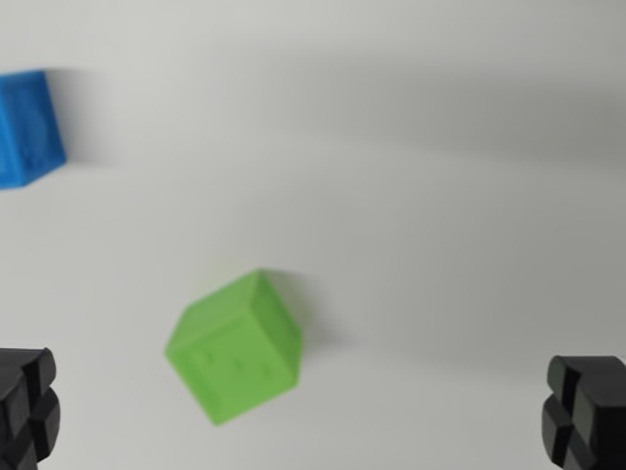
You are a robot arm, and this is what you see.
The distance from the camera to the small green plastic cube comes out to three hundred twenty-eight millimetres.
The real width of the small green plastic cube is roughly seventy-three millimetres.
